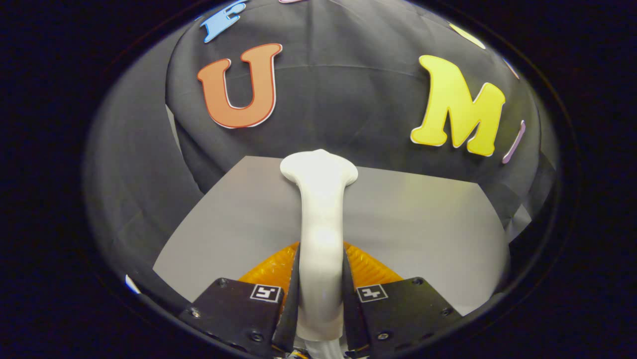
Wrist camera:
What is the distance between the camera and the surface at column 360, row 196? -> approximately 19.7 centimeters
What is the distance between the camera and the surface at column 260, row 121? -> approximately 39.1 centimeters
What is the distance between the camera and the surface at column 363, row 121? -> approximately 36.5 centimeters
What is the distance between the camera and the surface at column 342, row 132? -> approximately 39.1 centimeters
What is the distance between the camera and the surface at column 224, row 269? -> approximately 11.4 centimeters
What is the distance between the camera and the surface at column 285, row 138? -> approximately 41.9 centimeters
